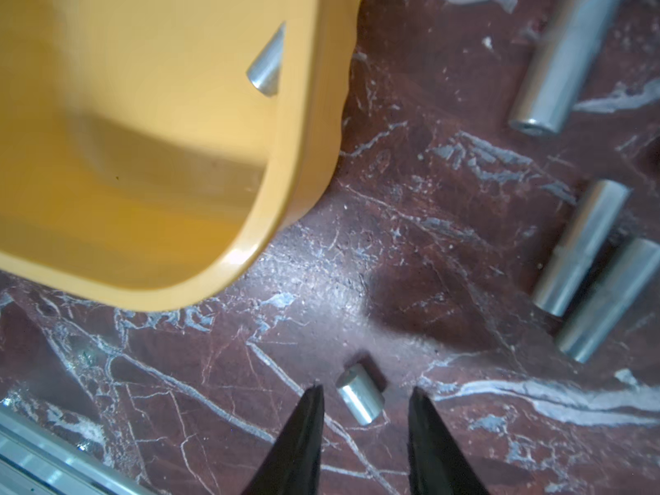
(1) Could you check which is nearer to the camera, the short socket or the metal rail?
Solution: The short socket, by the look of it.
(2) Does a 3 cm opening suffice to grasp the short socket across its width?
Solution: Yes
